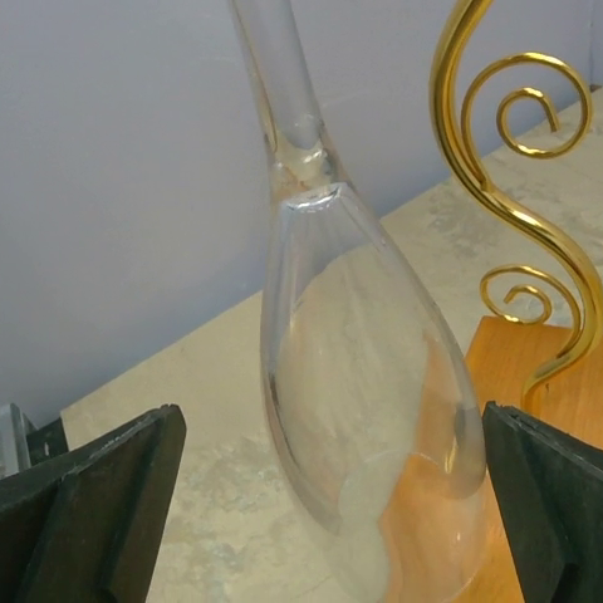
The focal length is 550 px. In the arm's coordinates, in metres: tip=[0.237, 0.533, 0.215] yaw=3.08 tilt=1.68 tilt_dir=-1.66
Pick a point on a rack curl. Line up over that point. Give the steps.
Rack curl: at (524, 220)
Going straight down, the gripper lands: below the image
Offset right in the image ≈ 0.070 m
Offset up in the image ≈ 0.079 m
Image right, in the arm's axes = (cos(yaw), sin(yaw)) = (cos(3.08), sin(3.08)) = (-0.998, 0.062)
Image up, in the arm's axes = (-sin(yaw), cos(yaw)) = (-0.062, -0.998)
Move = offset right × image right + offset up × image up = 0.070 × (-0.998, 0.062) + 0.079 × (-0.062, -0.998) = (-0.075, -0.075) m
Goal = tip + move = (0.237, 0.533) + (-0.075, -0.075) = (0.162, 0.458) m
Distance to move = √((-0.075)² + (-0.075)²) = 0.106 m
Already lined up (within 0.02 m)? 0.106 ≥ 0.02, so no
